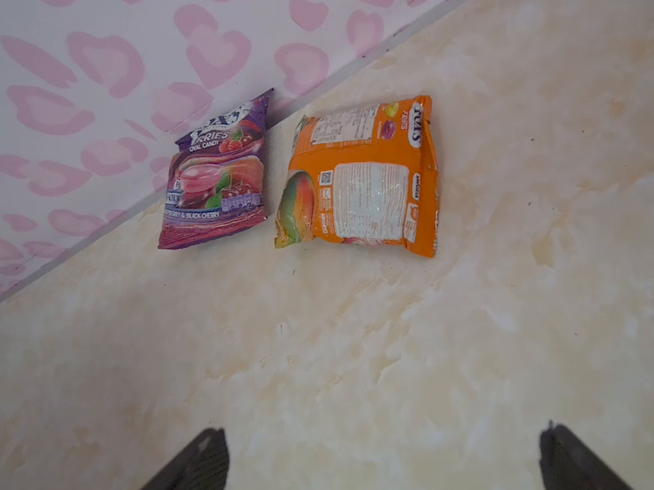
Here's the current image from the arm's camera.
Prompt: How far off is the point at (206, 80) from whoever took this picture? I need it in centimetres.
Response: about 40.9 cm

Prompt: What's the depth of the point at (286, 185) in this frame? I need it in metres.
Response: about 0.330 m

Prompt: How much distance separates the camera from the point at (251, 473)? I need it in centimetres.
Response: about 30.4 cm

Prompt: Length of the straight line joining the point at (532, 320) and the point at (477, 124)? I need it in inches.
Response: about 6.2 in

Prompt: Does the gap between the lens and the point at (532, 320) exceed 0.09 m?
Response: yes

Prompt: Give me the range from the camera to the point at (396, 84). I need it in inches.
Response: about 13.7 in

